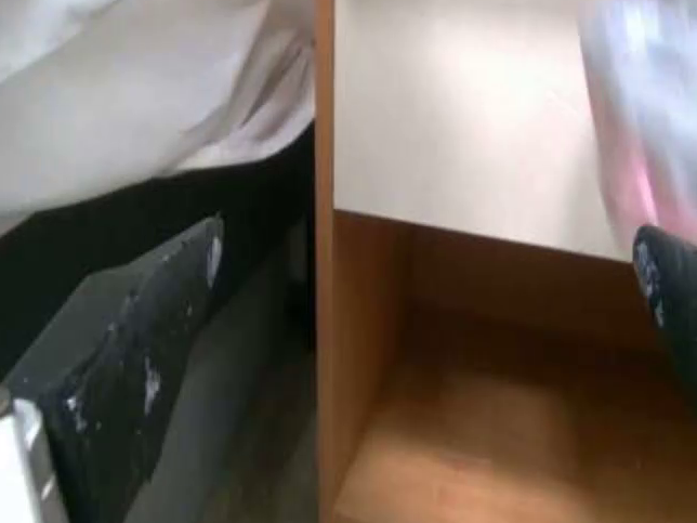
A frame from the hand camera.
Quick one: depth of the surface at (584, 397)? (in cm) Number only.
58.3
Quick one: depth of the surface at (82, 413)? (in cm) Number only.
7.9
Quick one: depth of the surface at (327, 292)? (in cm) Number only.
40.9
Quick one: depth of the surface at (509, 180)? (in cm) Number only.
33.3
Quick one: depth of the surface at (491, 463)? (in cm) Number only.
51.6
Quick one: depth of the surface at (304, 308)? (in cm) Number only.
77.5
